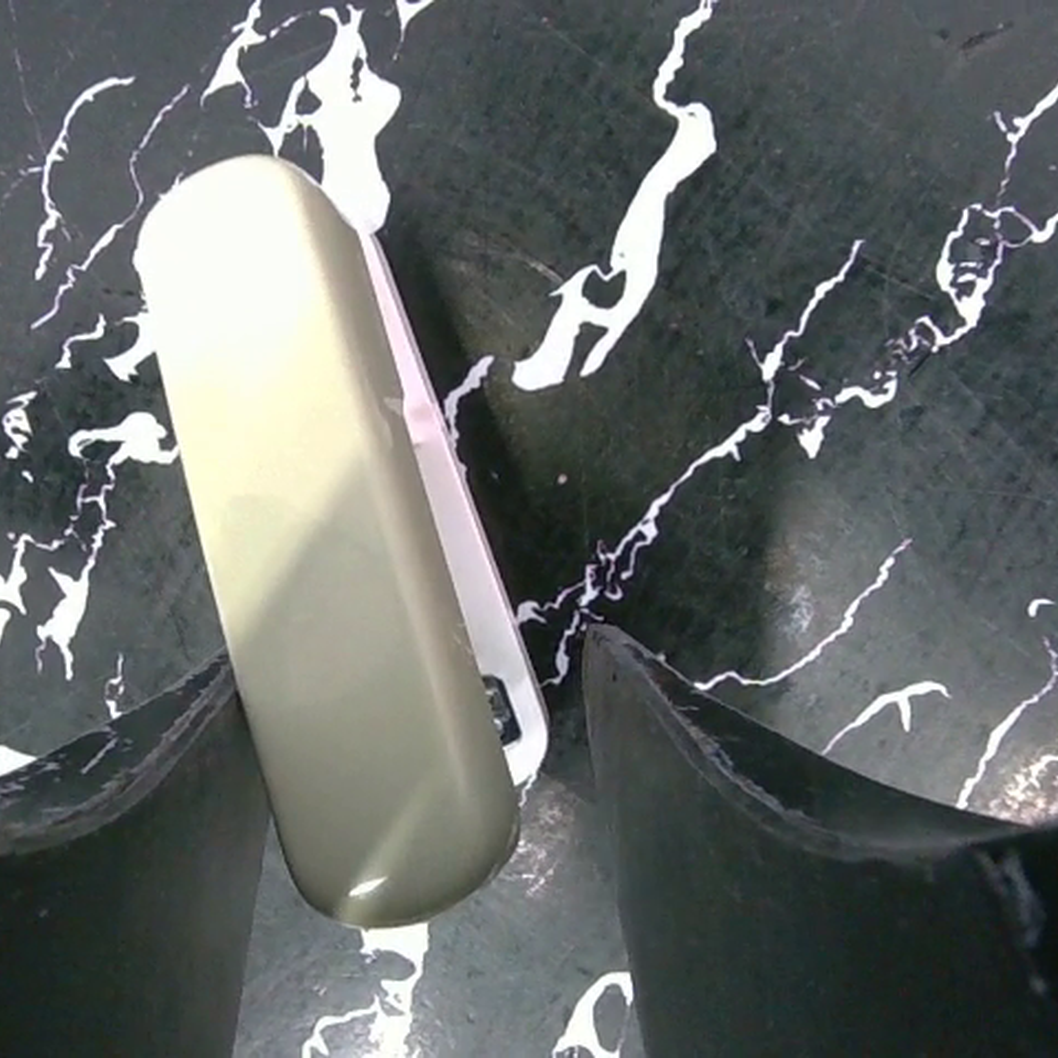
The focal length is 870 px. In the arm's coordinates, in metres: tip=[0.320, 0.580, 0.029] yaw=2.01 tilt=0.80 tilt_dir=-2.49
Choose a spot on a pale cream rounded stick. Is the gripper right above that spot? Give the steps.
Pale cream rounded stick: at (362, 693)
Going straight down, the gripper lands at: (437, 650)
Offset right in the image ≈ 0.001 m
Offset up in the image ≈ 0.004 m
Image right, in the arm's axes = (cos(yaw), sin(yaw)) = (cos(2.01), sin(2.01)) = (-0.425, 0.905)
Image up, in the arm's axes = (-sin(yaw), cos(yaw)) = (-0.905, -0.425)
Move = offset right × image right + offset up × image up = 0.001 × (-0.425, 0.905) + 0.004 × (-0.905, -0.425) = (-0.004, -0.001) m
Goal = tip + move = (0.320, 0.580) + (-0.004, -0.001) = (0.316, 0.579) m
Length of the move = √((-0.004)² + (-0.001)²) = 0.004 m
Lined up (within 0.02 m)? 0.004 < 0.02, so yes
